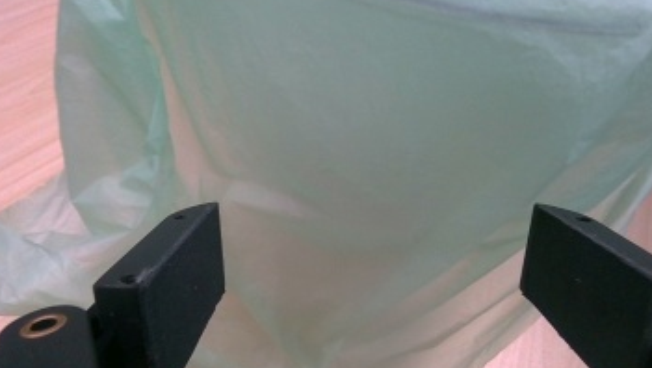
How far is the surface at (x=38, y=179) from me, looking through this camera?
22.6 centimeters
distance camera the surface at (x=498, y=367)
17.9 centimeters
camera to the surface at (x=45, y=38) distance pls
31.9 centimeters
